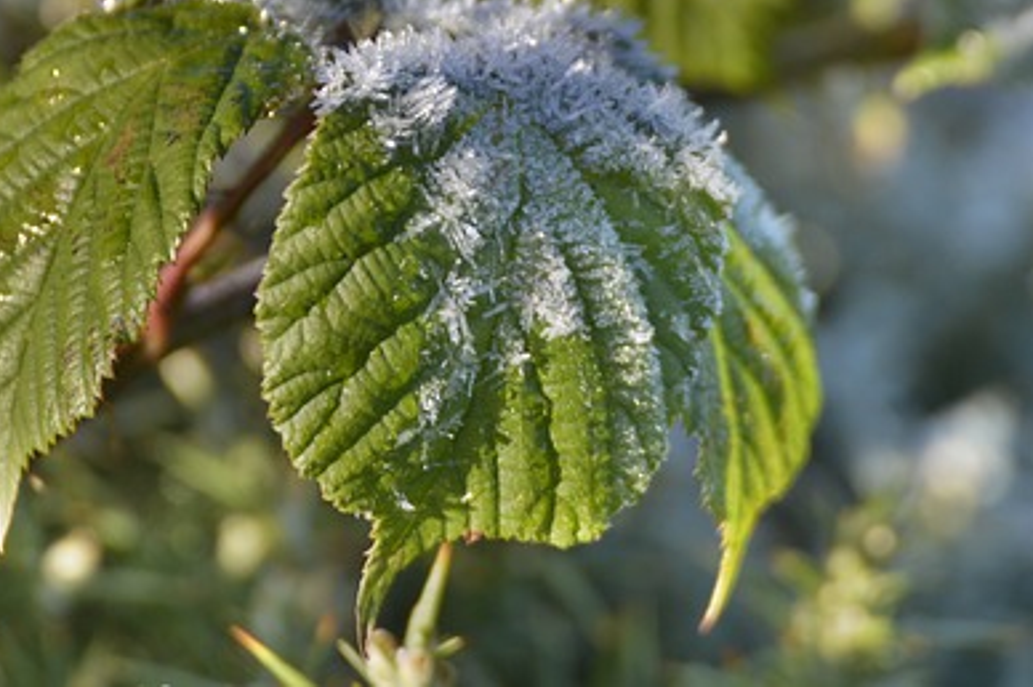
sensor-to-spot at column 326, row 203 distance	257 millimetres
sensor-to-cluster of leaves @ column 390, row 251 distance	257 millimetres
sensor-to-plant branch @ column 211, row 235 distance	280 millimetres
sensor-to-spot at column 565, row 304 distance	255 millimetres
